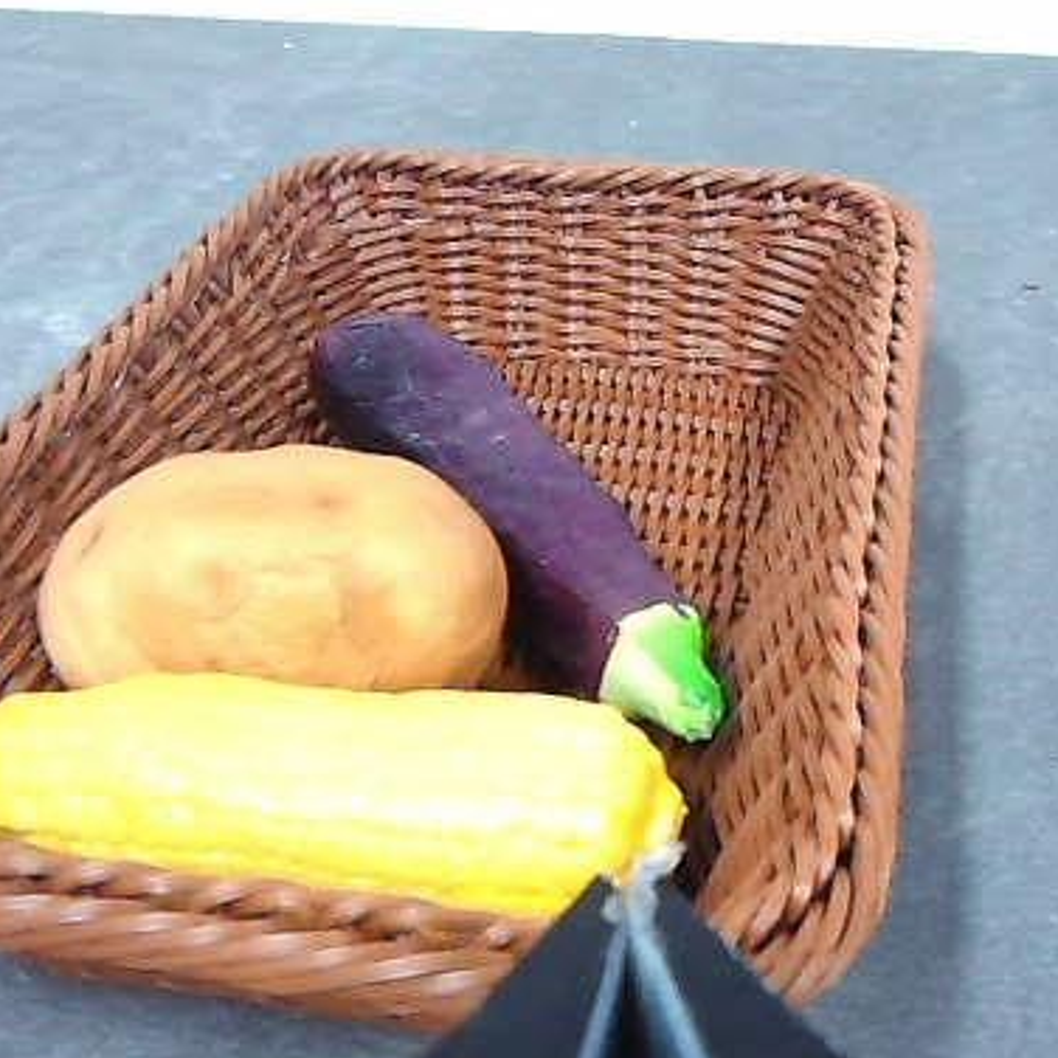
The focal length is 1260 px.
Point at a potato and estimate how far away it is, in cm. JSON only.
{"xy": [274, 564], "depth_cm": 23.4}
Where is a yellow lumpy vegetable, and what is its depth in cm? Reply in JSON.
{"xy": [322, 786], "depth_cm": 21.4}
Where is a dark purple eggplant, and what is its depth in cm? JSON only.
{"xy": [513, 507], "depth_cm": 28.1}
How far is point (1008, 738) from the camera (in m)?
0.29
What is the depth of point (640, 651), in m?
0.25
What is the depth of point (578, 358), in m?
0.40
